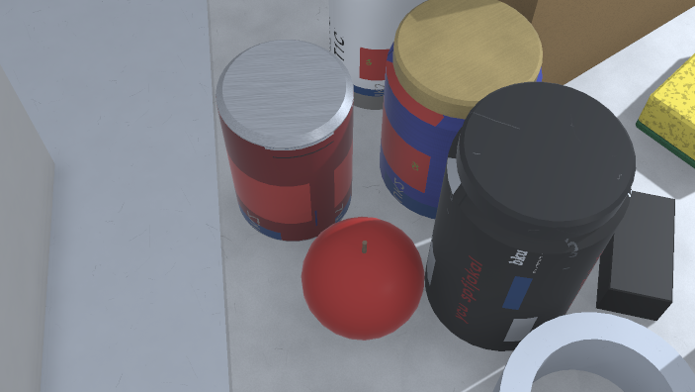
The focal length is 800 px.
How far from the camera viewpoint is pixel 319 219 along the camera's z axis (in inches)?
19.14

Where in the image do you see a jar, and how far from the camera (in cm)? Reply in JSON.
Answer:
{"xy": [525, 210], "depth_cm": 34.7}

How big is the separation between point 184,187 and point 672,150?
3.134 feet

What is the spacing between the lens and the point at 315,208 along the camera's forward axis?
473 mm

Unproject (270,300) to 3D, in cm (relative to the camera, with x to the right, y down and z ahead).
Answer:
(-4.6, 6.3, 48.5)

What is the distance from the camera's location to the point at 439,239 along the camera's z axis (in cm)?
42.0

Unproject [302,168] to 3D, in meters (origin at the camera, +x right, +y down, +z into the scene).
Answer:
(-0.024, -0.015, 0.433)

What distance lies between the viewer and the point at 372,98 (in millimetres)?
550

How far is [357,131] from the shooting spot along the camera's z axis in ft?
1.809

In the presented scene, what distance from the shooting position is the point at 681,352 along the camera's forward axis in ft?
1.537

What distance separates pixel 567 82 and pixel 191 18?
1.116m

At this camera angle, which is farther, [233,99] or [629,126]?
[629,126]

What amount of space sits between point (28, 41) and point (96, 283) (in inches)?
21.29

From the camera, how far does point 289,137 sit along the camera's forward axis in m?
0.414

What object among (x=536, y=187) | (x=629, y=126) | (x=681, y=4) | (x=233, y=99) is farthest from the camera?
(x=681, y=4)

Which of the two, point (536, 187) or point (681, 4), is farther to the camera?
point (681, 4)

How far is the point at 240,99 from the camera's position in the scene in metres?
0.426

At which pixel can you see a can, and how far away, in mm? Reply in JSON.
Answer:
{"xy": [289, 137], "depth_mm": 414}

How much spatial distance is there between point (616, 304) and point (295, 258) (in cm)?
19.5
